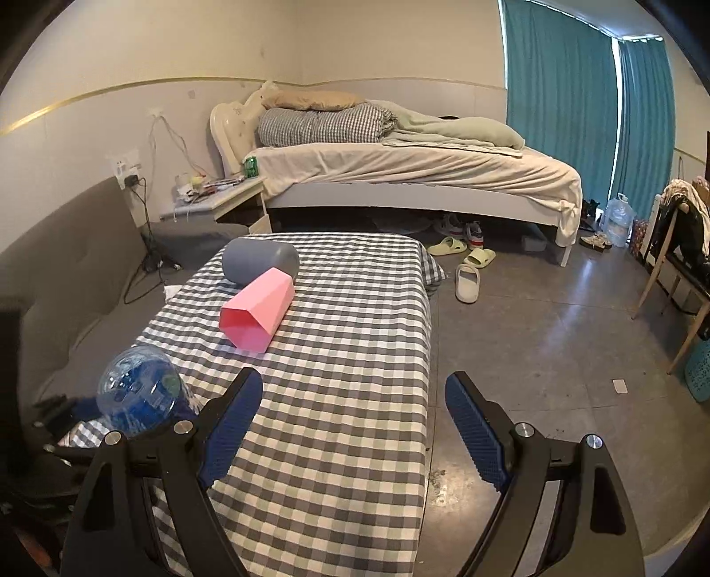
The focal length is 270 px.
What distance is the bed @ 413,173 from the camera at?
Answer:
Roughly 127 centimeters
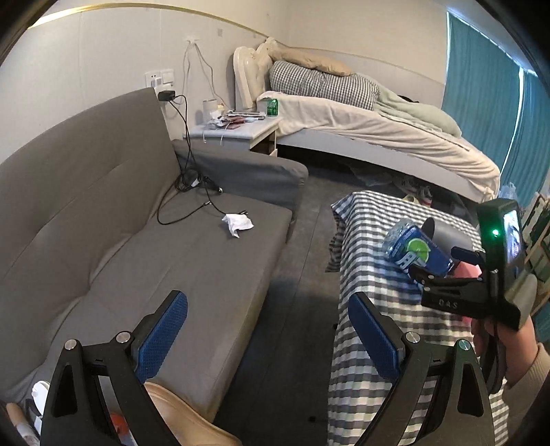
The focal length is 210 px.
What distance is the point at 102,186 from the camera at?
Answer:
Roughly 48 centimeters
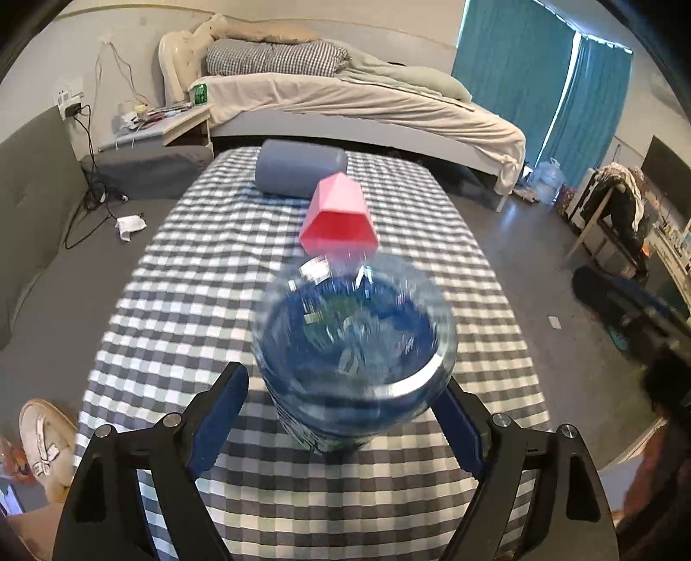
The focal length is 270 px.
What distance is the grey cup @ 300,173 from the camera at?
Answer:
Roughly 28 centimeters
